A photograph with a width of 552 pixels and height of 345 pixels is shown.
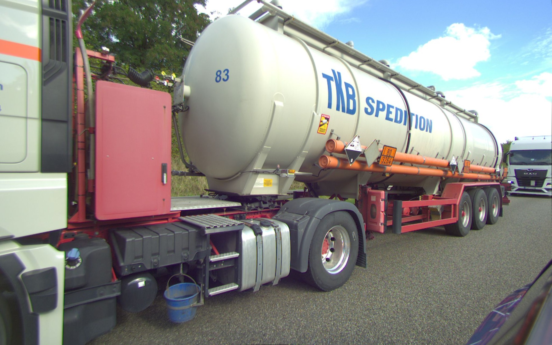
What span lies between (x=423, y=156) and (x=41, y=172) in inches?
216

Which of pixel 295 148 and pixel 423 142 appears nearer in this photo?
pixel 295 148

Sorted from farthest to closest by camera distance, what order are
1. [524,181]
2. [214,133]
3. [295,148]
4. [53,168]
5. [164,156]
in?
[524,181]
[295,148]
[214,133]
[164,156]
[53,168]

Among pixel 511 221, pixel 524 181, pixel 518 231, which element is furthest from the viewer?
pixel 524 181

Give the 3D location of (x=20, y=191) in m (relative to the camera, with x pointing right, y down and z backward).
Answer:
(-1.49, 0.13, -1.69)

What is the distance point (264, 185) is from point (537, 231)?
7.72 metres

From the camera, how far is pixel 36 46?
174cm

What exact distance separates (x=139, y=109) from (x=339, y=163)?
251 centimetres

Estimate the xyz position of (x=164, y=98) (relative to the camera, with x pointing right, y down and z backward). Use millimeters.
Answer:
(-962, -609, -2556)

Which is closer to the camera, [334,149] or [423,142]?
[334,149]

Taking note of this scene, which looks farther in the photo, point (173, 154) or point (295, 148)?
point (295, 148)

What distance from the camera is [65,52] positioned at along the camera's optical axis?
6.05 ft

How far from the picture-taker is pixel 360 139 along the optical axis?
3.86m

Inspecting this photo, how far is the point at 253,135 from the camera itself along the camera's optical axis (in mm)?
3252

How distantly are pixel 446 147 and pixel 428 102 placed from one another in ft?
3.61

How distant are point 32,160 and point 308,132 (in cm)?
276

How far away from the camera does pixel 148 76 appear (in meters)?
2.74

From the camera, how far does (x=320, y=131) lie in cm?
384

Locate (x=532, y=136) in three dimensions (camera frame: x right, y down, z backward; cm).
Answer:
(1746, -208, -1917)

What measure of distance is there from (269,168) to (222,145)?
2.24 ft

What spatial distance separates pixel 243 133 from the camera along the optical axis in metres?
3.24

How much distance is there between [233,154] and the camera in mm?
3415

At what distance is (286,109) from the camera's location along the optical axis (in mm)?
3324
